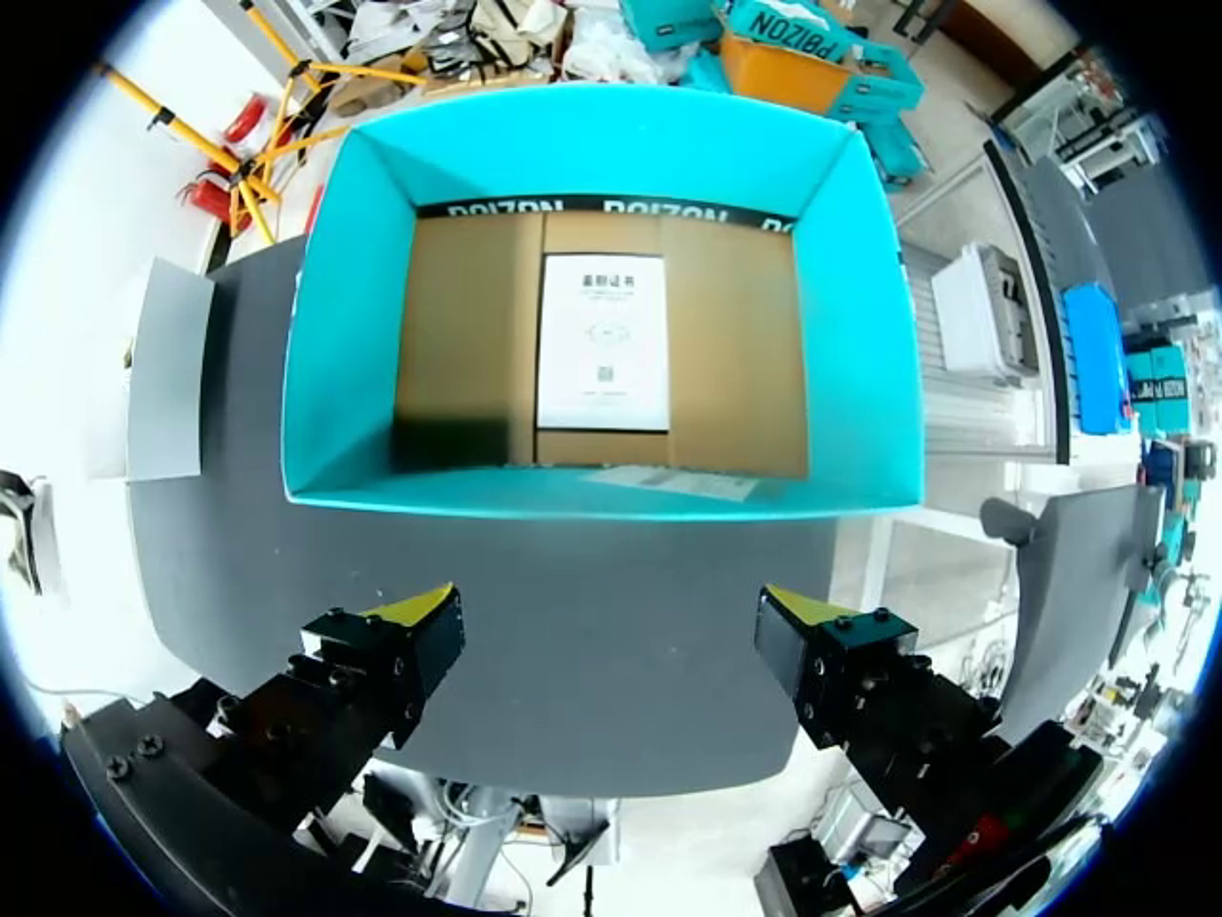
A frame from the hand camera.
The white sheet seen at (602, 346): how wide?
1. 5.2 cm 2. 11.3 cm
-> 2.
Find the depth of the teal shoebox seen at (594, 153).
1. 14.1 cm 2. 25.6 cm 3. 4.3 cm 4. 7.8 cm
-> 2.
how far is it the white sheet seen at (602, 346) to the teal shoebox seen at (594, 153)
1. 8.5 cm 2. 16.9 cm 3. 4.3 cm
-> 2.
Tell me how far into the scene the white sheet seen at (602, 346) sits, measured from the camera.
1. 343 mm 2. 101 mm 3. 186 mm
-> 1.
